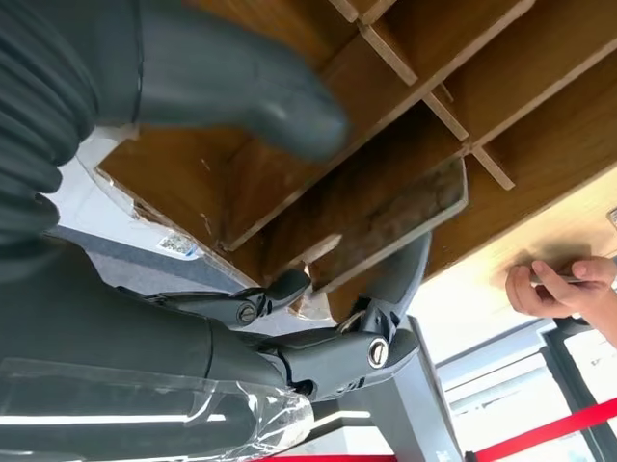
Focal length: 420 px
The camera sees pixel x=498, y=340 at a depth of 3.499 m.
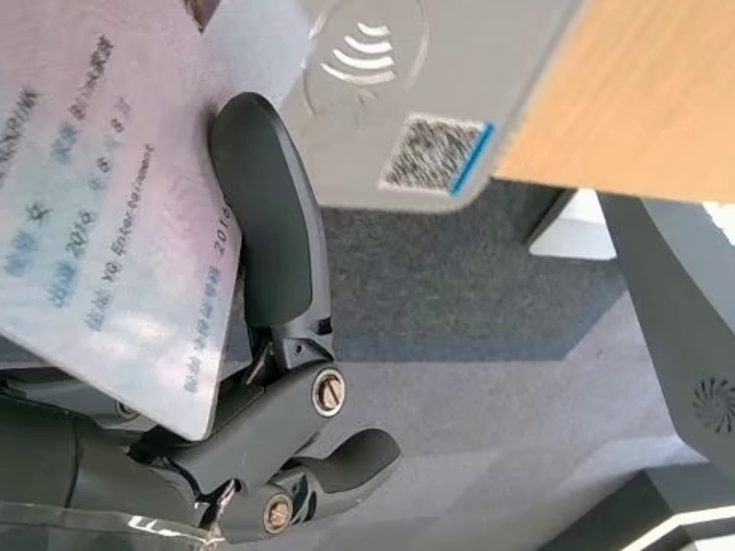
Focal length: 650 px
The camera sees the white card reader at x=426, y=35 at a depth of 0.141 m.
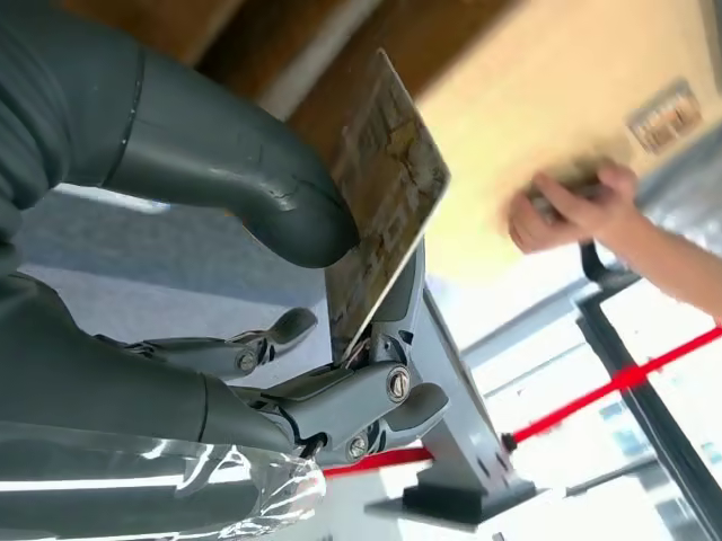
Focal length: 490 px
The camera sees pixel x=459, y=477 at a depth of 1.210 m.
